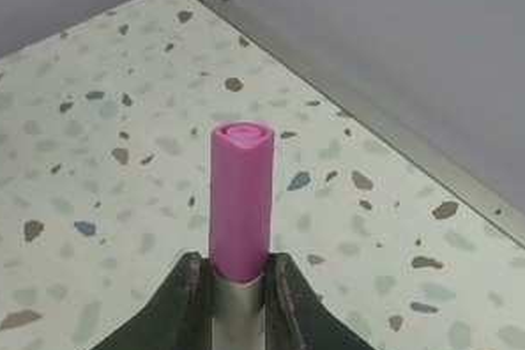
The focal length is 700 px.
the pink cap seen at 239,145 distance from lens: 13.0 centimetres.
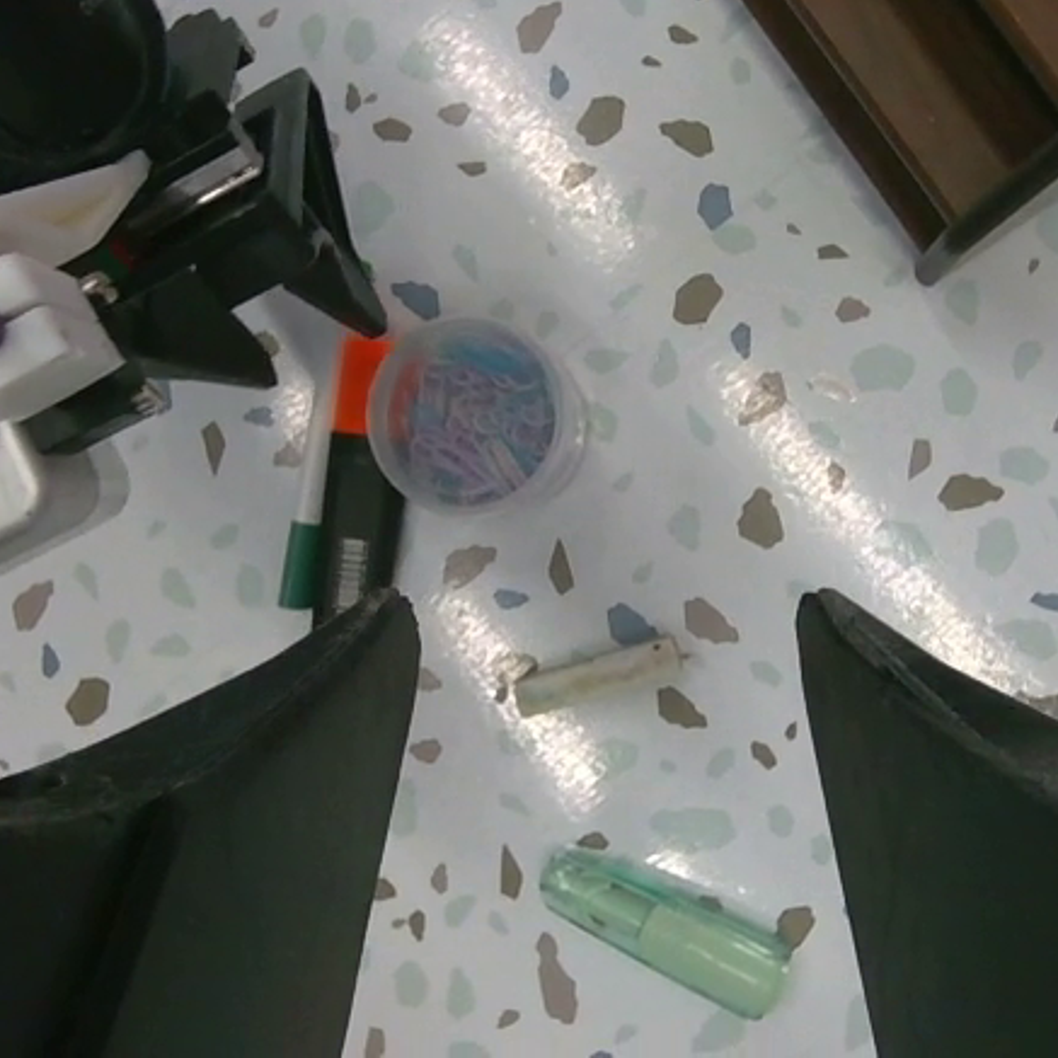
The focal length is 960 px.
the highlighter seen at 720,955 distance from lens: 30.6 centimetres.
